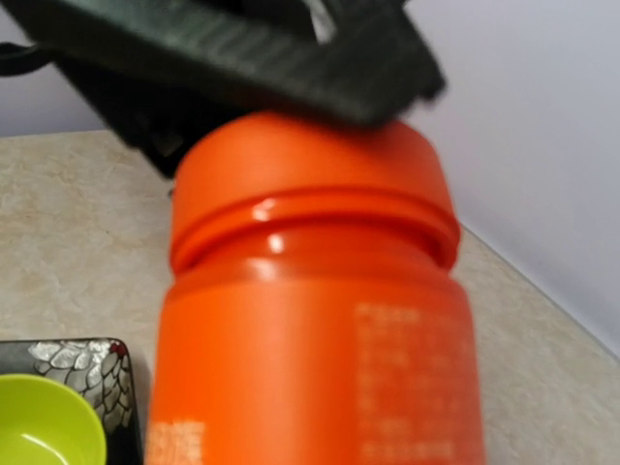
(1) Tell me the distance between the camera and point <217, 201>.
A: 7 centimeters
B: 3 centimeters
C: 2 centimeters
Solution: A
(2) Determine whether point <50, 229> or point <458, 136> is closer to the camera.
A: point <458, 136>
B: point <50, 229>
Solution: B
(3) Estimate how far from the lens point <407, 84> is.
A: 14 centimeters
B: 6 centimeters
Solution: B
(4) Of point <534, 214> and point <282, 173>, which lies nearer to the camera?
A: point <282, 173>
B: point <534, 214>
Solution: A
